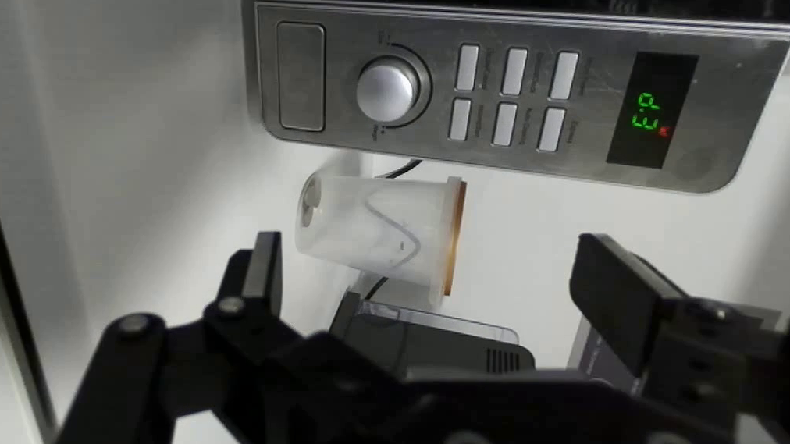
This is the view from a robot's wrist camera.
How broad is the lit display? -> About 2.4 centimetres.
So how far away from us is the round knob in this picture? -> About 27.1 centimetres.
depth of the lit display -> About 25.1 centimetres.
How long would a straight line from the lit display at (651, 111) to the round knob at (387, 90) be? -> About 11.6 centimetres.
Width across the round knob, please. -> About 3.1 centimetres.
